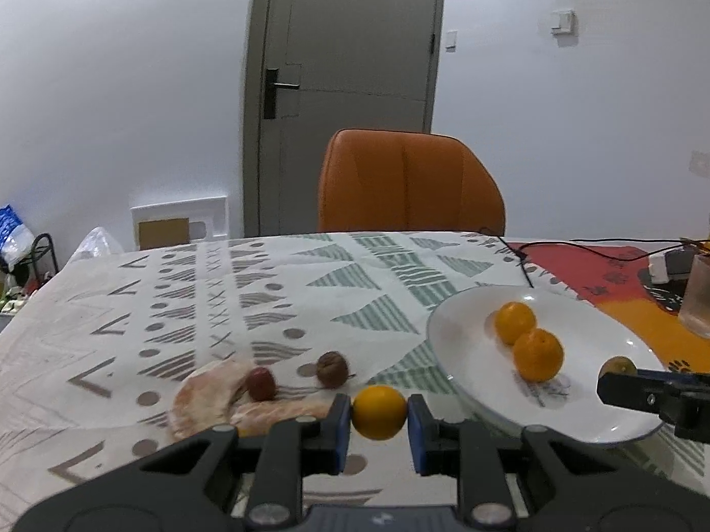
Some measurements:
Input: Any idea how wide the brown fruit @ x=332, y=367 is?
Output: roughly 0.023 m
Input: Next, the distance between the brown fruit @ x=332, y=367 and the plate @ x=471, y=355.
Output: roughly 0.114 m
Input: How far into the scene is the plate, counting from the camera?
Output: roughly 0.302 m
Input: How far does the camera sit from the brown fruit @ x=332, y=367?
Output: roughly 0.263 m
